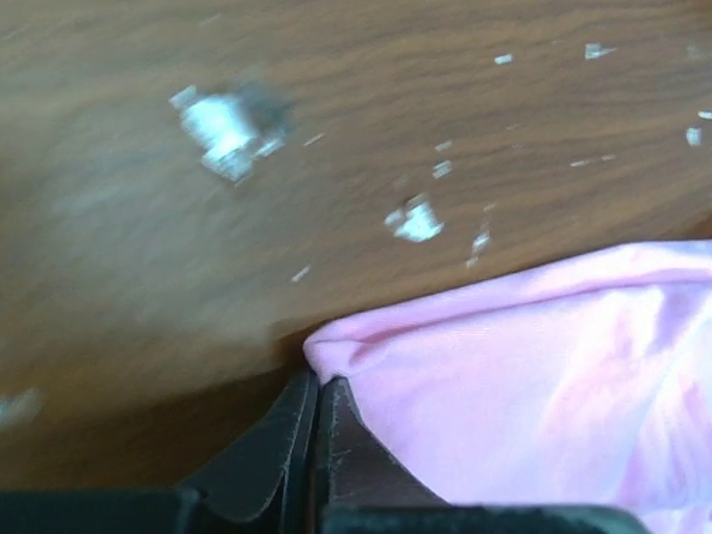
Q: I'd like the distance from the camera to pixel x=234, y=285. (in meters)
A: About 0.14 m
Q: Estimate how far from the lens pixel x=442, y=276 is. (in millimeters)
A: About 179 mm
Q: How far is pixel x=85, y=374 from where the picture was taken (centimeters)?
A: About 12 cm
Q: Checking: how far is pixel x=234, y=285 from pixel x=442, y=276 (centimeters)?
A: About 7 cm
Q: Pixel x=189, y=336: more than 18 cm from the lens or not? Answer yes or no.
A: No
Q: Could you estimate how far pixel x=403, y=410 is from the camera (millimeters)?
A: About 160 mm
